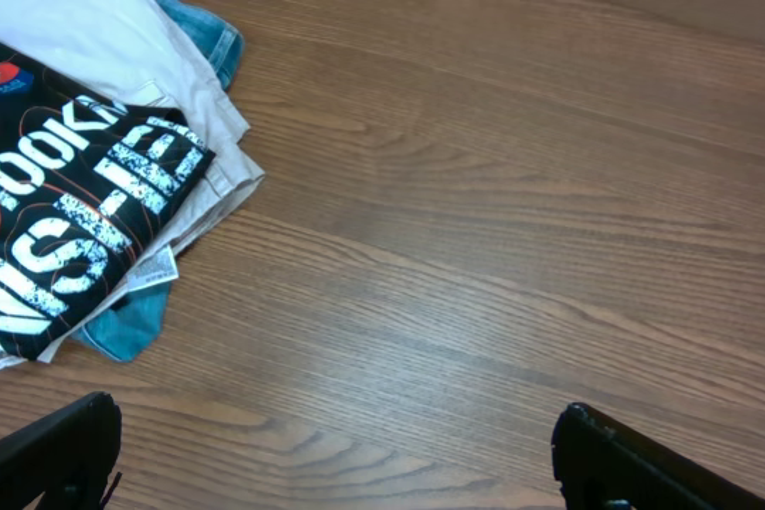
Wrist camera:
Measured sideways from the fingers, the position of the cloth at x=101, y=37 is 18 centimetres left.
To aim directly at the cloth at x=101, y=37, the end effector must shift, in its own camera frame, up.
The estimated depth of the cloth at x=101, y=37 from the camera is 35 centimetres.
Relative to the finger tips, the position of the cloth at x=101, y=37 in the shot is higher.
